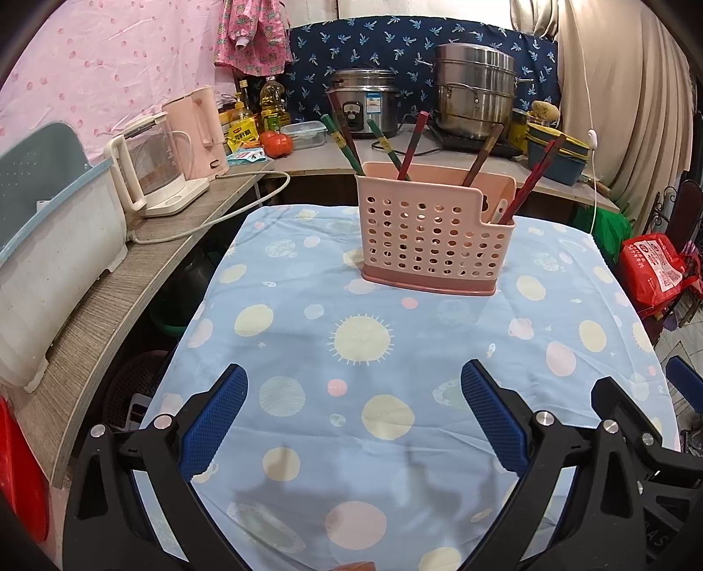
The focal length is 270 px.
**I need to know: is the steel steamer pot located at column 476, row 96 nearer the camera than the rice cooker located at column 364, row 102 is?**
yep

**Answer this for the image: the pink perforated utensil holder located at column 433, row 234 closer to the camera than the pink kettle located at column 200, row 131?**
yep

**Can you tell how far the blue patterned tablecloth located at column 351, row 351 is from the camera? Roughly is fine.**
0.28 m

